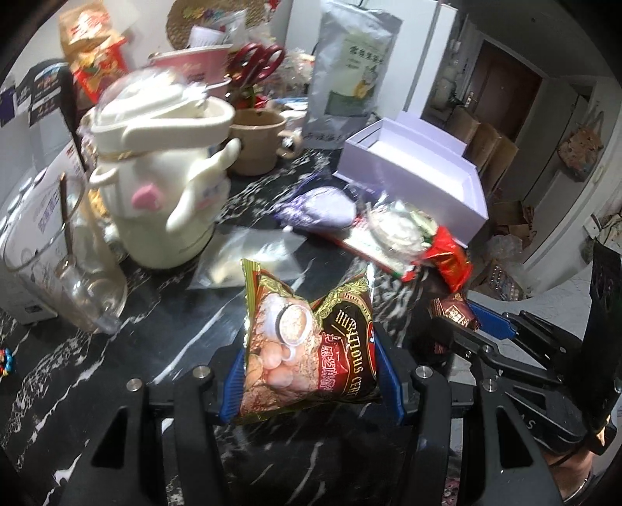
Find the table. Give the pixel, then the depth in metres. (Use "skip" if it's out of view.) -> (163, 311), 0.169m
the surface at (469, 167) or the surface at (350, 405) nearer to camera -> surface at (350, 405)
